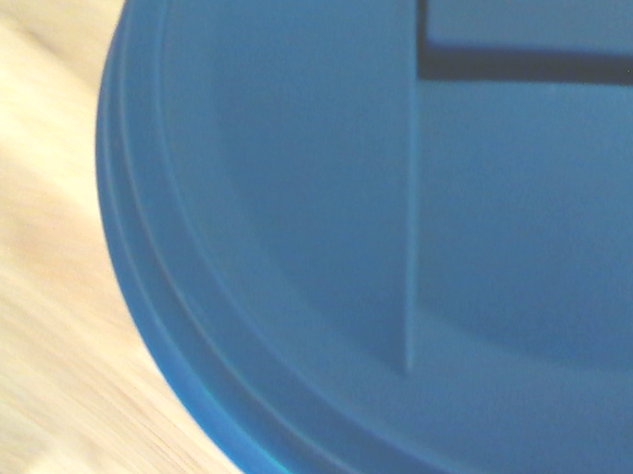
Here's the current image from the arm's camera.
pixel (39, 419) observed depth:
47.1 cm
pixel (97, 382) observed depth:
46.9 cm
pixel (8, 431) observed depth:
47.2 cm
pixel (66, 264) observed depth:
47.4 cm
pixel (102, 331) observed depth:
47.0 cm
